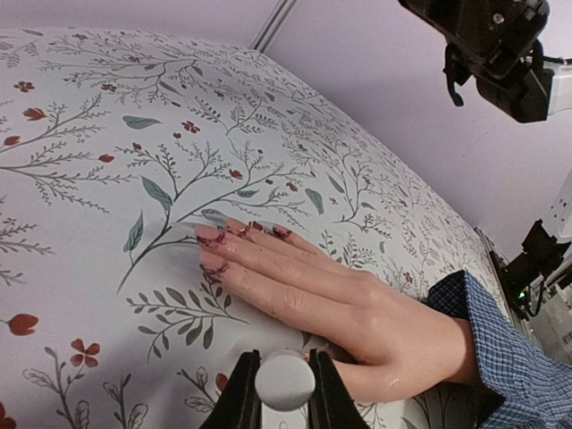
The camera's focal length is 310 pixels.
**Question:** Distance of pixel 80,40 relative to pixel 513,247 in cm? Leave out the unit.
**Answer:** 97.4

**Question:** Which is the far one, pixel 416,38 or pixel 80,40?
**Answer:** pixel 416,38

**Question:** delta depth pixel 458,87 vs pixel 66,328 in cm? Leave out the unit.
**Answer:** 49.2

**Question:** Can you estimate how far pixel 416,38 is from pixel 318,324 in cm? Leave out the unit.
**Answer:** 68.1

